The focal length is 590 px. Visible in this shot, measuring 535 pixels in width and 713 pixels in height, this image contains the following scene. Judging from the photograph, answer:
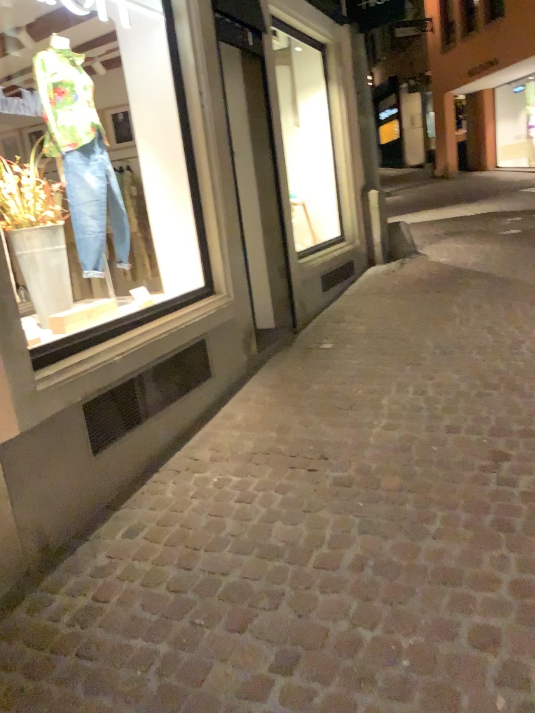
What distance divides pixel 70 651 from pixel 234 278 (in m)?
2.51

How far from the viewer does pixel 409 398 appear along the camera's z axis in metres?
3.25

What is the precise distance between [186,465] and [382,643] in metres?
1.43

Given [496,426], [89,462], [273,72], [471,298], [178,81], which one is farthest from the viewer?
[471,298]

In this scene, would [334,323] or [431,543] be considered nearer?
[431,543]

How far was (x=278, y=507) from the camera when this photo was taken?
244 centimetres

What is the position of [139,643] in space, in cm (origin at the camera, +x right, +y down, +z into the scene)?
(-39, 91, 183)

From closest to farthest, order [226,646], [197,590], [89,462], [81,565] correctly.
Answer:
[226,646] < [197,590] < [81,565] < [89,462]

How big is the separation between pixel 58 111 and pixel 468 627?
10.6 feet

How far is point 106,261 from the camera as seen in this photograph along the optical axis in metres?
3.56

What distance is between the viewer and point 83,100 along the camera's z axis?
3.43m

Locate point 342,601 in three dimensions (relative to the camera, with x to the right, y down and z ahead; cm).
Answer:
(24, 80, 186)

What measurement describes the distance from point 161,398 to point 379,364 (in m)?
1.43

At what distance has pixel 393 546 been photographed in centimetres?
208

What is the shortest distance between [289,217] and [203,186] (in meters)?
1.33

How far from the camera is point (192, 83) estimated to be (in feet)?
11.7

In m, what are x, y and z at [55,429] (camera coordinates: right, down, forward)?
(-0.85, 0.32, 2.39)

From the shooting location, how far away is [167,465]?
9.58 feet

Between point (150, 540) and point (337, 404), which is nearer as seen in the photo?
point (150, 540)

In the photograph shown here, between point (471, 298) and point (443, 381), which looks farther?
point (471, 298)

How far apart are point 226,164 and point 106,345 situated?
1572mm

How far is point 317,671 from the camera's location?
1.63m

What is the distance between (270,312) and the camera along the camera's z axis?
15.7ft
